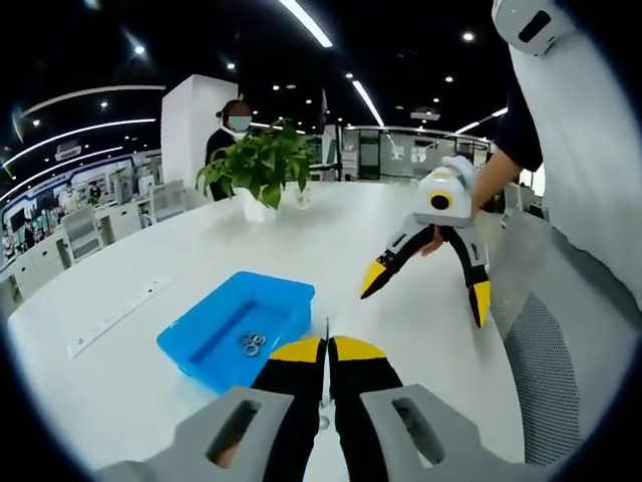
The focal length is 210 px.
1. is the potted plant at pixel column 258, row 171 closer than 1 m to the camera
Yes.
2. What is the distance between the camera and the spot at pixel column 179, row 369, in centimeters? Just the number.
17.1
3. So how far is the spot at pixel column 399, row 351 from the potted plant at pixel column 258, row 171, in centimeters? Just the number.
56.5
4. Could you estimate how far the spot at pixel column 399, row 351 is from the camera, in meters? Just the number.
0.212
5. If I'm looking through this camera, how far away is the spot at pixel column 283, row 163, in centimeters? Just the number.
59.0
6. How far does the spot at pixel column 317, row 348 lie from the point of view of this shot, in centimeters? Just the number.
9.5
